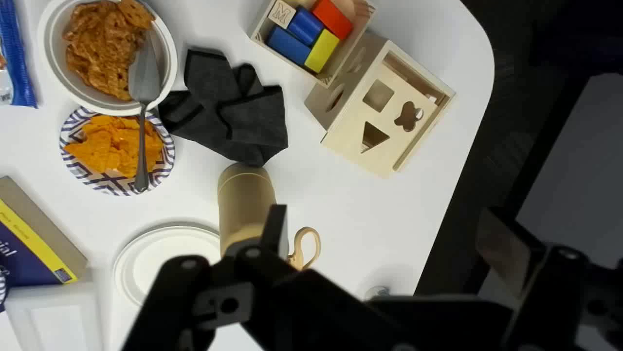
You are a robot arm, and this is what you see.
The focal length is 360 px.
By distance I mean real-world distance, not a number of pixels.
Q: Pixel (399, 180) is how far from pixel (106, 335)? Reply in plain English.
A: Straight line: 65.6 cm.
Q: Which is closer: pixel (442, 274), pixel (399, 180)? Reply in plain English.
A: Pretty sure it's pixel (399, 180).
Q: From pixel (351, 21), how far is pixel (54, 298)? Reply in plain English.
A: The distance is about 62.6 cm.
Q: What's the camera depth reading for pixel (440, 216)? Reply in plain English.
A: Somewhere near 78.9 cm.
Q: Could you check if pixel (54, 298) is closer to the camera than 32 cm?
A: no
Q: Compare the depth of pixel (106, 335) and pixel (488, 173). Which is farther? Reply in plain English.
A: The more distant is pixel (488, 173).
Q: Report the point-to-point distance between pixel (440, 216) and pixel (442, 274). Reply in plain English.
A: Around 155.5 cm.
